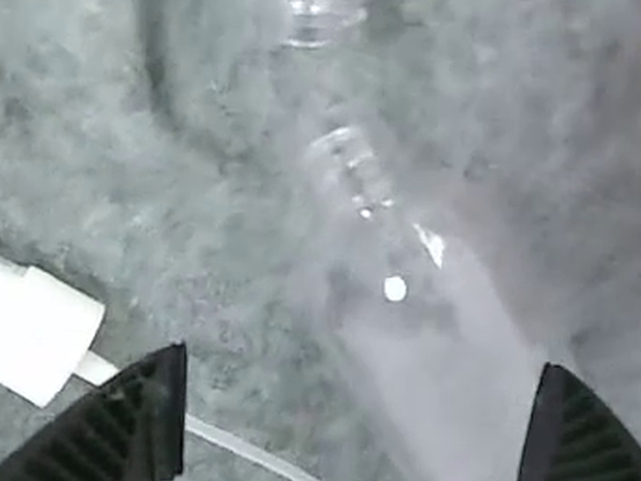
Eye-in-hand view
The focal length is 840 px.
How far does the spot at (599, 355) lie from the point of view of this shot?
20.0 centimeters from the camera.
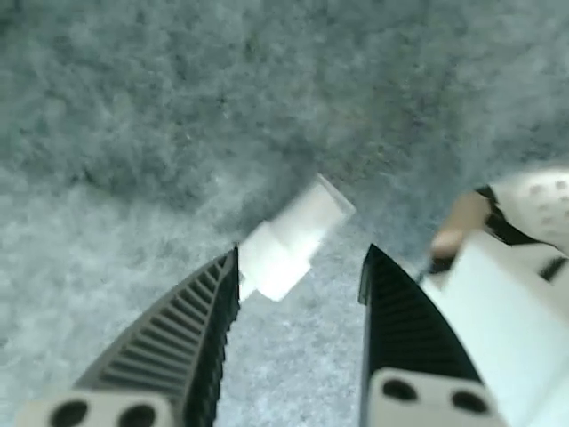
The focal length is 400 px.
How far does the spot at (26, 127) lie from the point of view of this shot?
11.6 centimeters from the camera.
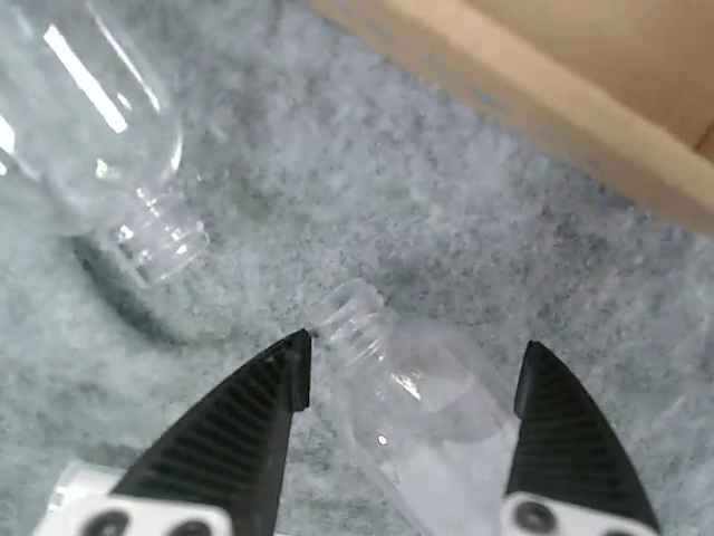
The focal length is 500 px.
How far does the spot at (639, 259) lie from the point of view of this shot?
14.3 centimeters from the camera.
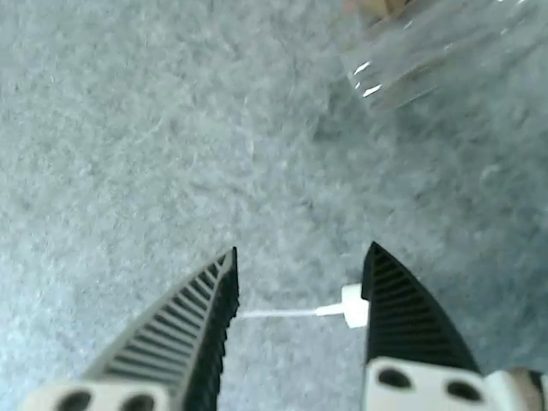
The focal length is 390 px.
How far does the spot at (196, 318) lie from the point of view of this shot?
9.7 centimeters from the camera.
